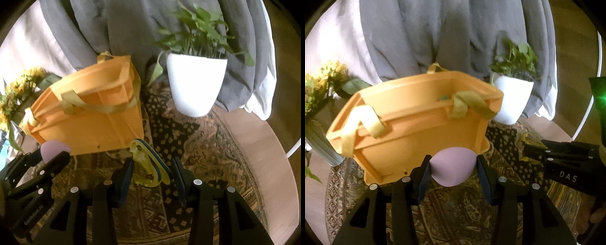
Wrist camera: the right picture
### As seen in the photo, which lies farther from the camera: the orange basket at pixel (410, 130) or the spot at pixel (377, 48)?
The spot at pixel (377, 48).

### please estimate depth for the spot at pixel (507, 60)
226 millimetres.

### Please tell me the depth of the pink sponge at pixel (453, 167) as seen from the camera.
96 millimetres.

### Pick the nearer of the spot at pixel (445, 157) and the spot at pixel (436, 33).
The spot at pixel (445, 157).

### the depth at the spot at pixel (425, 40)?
253 millimetres.

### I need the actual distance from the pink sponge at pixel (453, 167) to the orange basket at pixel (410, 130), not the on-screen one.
77 millimetres.

